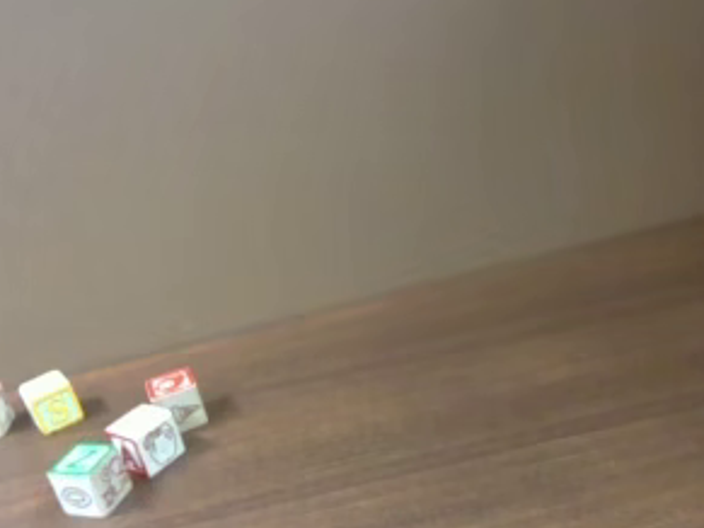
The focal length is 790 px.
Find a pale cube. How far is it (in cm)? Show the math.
Location: (88, 480)
Endpoints: (74, 446), (105, 514)
Size in the image = sqrt((105 - 74)^2 + (514 - 446)^2) = 75 px
Real size ≈ 4.4 cm
Depth = focal length * real size / size in the image = 790 * 4.4 / 75 = 46.3 cm
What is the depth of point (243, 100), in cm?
56.7
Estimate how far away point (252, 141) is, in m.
0.58
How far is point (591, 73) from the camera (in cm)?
60.5
